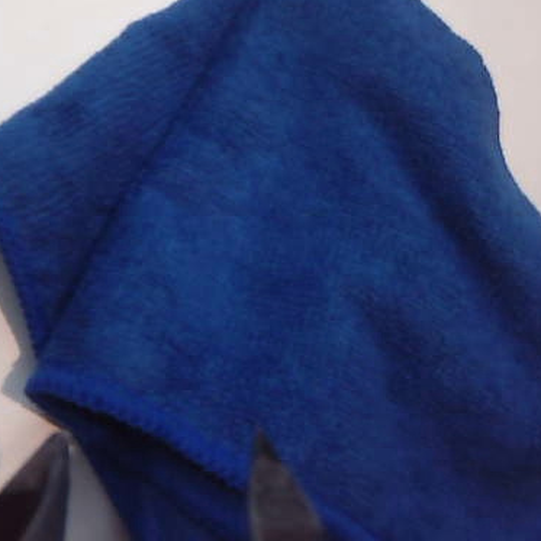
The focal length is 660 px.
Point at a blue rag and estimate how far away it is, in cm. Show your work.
Pixel: (264, 222)
Edge pixels: (54, 415), (519, 187)
Size in pixels = √((519 - 54)² + (415 - 187)²) = 518 px
True size ≈ 13.6 cm
Distance = focal length · true size / size in pixels = 660 · 13.6 / 518 = 17.3 cm
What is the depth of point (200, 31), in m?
0.175
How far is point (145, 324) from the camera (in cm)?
13.9
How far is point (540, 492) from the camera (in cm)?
17.1
